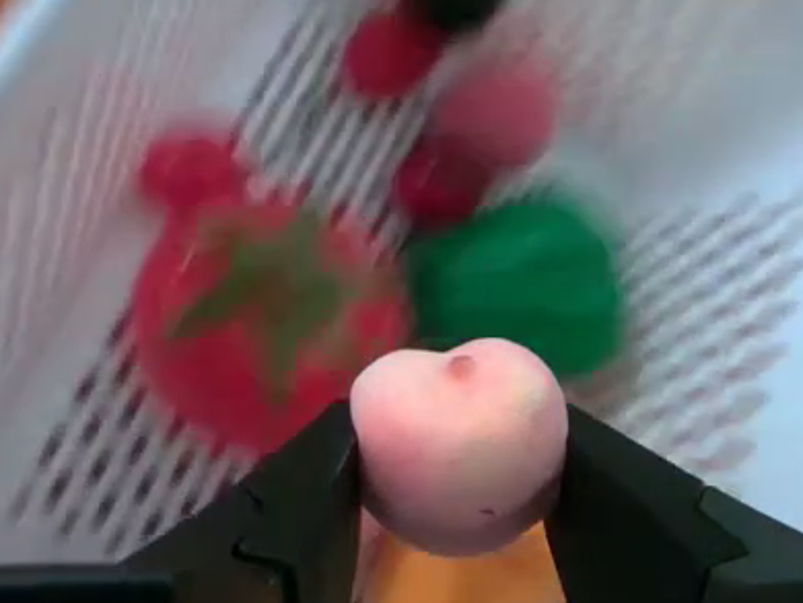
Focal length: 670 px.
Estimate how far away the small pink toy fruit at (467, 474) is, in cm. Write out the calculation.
Physical size: about 2.9 cm
Endpoints: (451, 350), (478, 552)
Apparent size = sqrt((478 - 451)^2 + (552 - 350)^2) = 204 px
Depth = focal length * physical size / apparent size = 670 * 2.9 / 204 = 9.5 cm
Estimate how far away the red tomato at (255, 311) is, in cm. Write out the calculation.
Physical size: about 5.0 cm
Endpoints: (157, 392), (354, 232)
Apparent size = sqrt((354 - 157)^2 + (392 - 232)^2) = 254 px
Depth = focal length * physical size / apparent size = 670 * 5.0 / 254 = 13.2 cm
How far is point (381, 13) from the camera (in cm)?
18.2
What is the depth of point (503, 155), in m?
0.18
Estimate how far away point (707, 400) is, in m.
0.16
